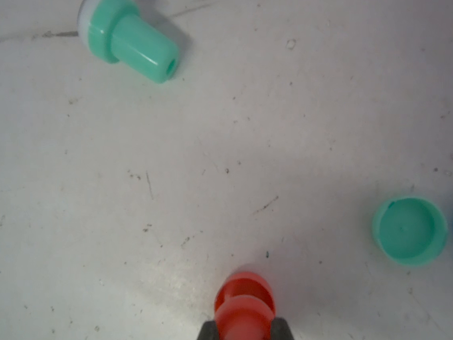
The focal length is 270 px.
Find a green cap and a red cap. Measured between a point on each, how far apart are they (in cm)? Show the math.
Green cap: at (117, 36), depth ≈ 10.6 cm
Red cap: at (245, 311), depth ≈ 9.2 cm
Gap in the image plane ≈ 10.7 cm
Depth gap = 10.6 - 9.2 = 1.4 cm
Straight-line distance = √(gap in the image plane² + depth gap²) = √(10.7² + 1.4²) = 10.8 cm
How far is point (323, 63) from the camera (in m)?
0.117
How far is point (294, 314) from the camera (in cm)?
12.1
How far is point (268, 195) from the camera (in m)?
0.121
